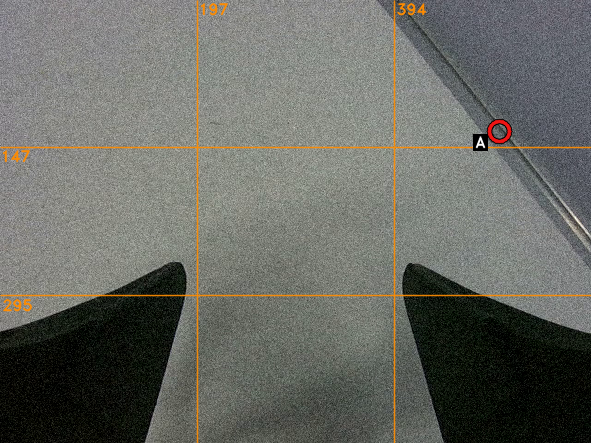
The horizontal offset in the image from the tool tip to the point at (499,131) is 166 mm to the right.
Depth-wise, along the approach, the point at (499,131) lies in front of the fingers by 157 mm.
